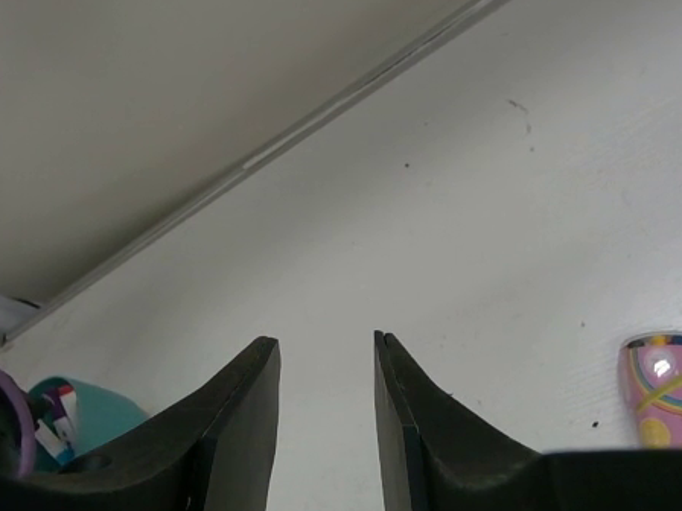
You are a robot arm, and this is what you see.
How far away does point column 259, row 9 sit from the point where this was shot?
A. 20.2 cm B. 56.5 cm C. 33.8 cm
B
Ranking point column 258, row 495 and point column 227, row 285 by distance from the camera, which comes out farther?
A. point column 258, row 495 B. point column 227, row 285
B
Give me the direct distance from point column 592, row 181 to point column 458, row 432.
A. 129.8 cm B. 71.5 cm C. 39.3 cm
C
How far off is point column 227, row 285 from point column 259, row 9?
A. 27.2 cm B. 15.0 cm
A
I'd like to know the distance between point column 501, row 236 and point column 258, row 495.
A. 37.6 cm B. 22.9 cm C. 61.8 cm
A
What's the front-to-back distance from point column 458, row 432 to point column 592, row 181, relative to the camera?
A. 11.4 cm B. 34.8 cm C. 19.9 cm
B
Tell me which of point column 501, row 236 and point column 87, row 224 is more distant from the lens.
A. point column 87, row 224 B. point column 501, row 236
A
